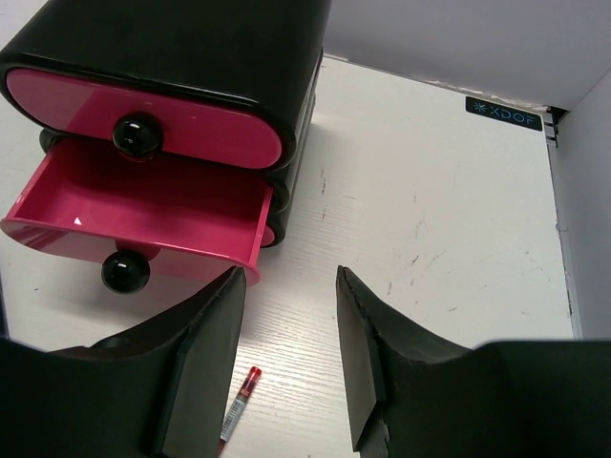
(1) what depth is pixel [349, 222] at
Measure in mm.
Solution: approximately 403 mm
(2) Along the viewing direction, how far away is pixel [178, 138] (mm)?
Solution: approximately 247 mm
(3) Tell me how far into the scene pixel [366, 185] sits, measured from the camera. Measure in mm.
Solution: approximately 430 mm
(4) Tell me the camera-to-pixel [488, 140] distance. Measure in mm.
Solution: approximately 490 mm
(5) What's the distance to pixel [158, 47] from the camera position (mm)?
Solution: approximately 232 mm
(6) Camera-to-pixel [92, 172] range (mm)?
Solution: approximately 300 mm
